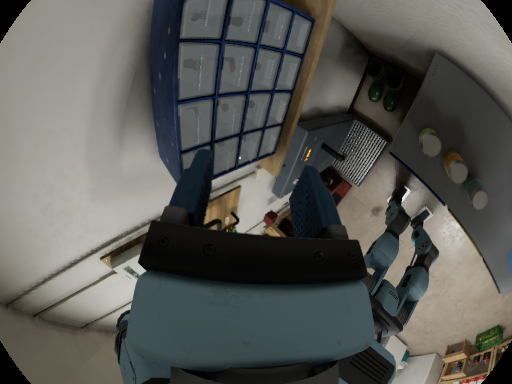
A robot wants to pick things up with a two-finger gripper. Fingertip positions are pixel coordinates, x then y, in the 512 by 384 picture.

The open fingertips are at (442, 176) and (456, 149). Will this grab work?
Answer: No

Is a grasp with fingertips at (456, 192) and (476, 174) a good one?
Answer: No

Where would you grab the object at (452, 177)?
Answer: [[445, 177], [466, 159]]

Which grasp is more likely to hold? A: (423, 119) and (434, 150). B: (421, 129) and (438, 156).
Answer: B

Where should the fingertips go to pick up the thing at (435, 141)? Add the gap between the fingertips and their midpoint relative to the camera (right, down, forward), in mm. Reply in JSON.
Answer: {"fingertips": [[418, 150], [441, 135]], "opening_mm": 86, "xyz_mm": [460, -130, 296]}

